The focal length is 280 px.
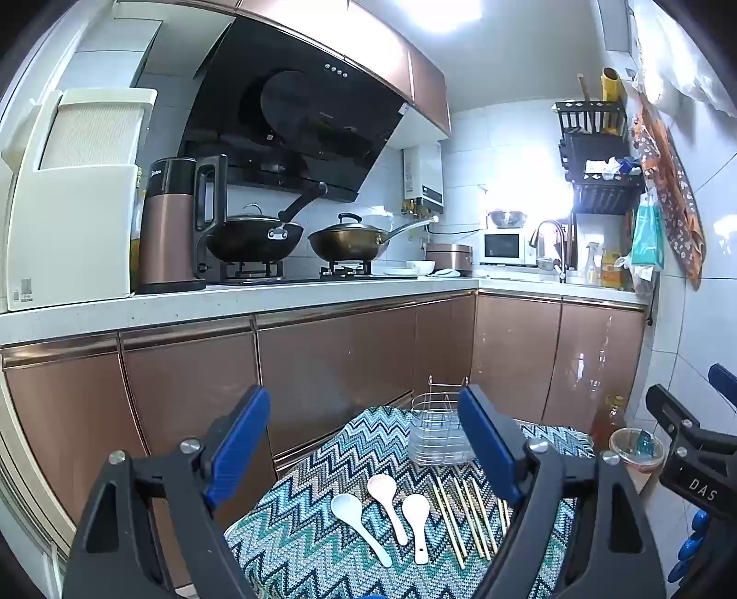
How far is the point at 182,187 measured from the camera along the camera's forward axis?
1.333 ft

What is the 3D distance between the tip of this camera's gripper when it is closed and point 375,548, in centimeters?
33.2

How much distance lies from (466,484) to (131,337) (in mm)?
624

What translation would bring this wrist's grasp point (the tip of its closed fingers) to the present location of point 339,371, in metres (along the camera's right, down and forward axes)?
(-0.062, 0.117, 0.553)

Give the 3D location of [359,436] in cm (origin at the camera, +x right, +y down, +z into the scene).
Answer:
(-1.2, 28.9, 60.4)

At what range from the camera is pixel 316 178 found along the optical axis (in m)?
1.143

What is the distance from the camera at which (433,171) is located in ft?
5.757

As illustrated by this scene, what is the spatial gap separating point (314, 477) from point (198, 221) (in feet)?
1.726

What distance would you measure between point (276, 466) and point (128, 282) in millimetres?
492

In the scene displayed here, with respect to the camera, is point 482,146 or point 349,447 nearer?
point 349,447

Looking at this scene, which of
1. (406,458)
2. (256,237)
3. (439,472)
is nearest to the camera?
(439,472)

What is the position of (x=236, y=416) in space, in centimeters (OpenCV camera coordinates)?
(-5.1, 4.2, 9.8)

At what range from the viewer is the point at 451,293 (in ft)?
3.693

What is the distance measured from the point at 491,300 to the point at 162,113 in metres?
1.667

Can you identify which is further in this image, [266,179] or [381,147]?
[381,147]

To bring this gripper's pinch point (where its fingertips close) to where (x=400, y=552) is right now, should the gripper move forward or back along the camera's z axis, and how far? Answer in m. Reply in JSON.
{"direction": "forward", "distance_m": 0.152}

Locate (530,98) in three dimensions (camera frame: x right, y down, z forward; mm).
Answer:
(1214, -1544, 1354)

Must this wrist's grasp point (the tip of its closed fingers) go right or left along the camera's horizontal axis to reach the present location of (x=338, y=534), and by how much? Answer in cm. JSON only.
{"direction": "left", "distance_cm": 3.8}

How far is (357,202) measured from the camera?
1.464m

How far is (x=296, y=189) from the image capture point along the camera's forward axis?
3.724 ft

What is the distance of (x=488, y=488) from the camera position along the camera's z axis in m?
0.400

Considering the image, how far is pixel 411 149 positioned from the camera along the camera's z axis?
5.405 ft

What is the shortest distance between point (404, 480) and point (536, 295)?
1.092m

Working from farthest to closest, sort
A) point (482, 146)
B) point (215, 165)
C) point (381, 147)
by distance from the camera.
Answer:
point (482, 146) → point (381, 147) → point (215, 165)

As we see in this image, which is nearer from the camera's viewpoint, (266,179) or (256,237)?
(256,237)

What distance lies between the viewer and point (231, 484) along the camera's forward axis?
7.7cm

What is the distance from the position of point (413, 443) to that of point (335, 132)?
104.8 cm
